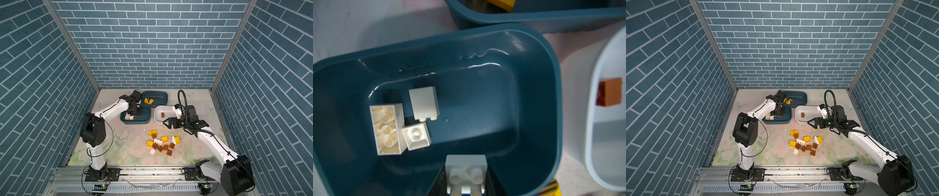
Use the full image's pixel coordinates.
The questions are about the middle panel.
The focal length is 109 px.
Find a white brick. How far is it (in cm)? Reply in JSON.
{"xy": [466, 164], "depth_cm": 8.2}
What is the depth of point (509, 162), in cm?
15.8
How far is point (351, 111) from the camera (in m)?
0.144
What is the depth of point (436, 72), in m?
0.157
